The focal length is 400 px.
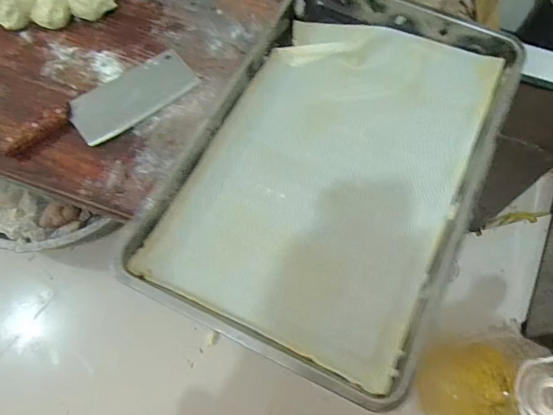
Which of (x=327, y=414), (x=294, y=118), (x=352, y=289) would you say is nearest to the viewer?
(x=352, y=289)

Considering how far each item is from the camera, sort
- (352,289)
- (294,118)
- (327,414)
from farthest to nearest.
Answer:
1. (327,414)
2. (294,118)
3. (352,289)

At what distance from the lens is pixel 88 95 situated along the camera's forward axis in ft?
2.09

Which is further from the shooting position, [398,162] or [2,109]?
[2,109]

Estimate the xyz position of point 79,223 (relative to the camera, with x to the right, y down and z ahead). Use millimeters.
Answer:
(-542, 43, 1175)

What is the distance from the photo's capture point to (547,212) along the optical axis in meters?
1.26

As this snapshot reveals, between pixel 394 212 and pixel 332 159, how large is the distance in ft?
0.38

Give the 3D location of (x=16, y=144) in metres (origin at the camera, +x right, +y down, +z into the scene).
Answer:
(-0.354, -0.087, 0.590)

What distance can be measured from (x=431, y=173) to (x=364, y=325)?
233 mm

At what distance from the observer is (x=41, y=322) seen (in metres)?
1.22

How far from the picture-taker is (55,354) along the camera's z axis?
1.20 meters

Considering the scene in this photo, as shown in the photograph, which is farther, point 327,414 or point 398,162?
point 327,414

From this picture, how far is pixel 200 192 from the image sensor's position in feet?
1.84

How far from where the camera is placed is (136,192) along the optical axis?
58.5cm

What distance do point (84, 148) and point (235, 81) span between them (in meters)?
0.24

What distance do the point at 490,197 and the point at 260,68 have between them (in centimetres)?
80.1

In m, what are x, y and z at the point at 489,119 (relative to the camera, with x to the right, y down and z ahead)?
(0.307, -0.127, 0.559)

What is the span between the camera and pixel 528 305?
1.16 m

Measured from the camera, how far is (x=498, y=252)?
49.22 inches

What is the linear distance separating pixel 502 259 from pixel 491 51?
2.779 ft

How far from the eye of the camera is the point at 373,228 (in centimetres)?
54.8

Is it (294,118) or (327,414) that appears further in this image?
(327,414)

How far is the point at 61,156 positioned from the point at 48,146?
0.075 feet
